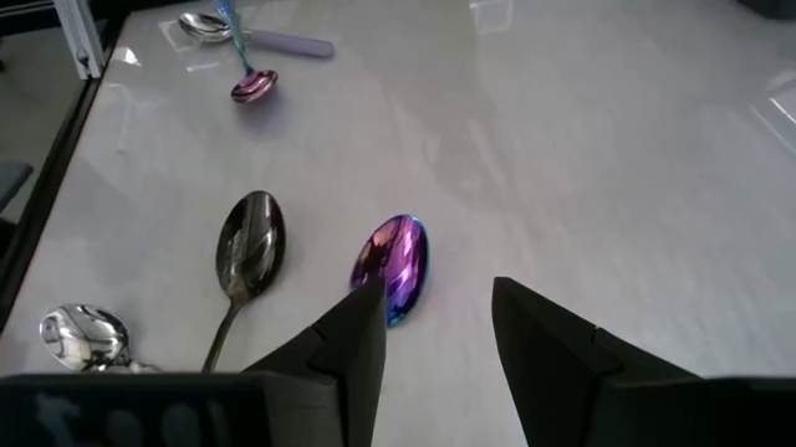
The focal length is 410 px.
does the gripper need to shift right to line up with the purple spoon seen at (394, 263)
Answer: no
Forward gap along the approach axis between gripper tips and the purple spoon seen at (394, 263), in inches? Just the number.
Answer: 4.1
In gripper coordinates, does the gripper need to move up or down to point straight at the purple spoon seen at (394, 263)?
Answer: down
